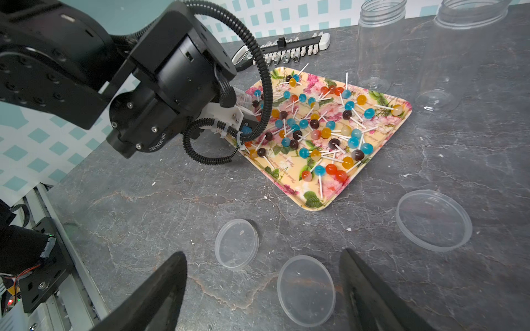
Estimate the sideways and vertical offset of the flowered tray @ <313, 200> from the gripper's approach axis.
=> right 6.6 cm; down 6.1 cm
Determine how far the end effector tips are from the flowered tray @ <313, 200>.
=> 15.8 cm
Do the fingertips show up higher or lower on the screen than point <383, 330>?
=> higher
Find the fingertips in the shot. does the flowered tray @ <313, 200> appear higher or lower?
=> higher
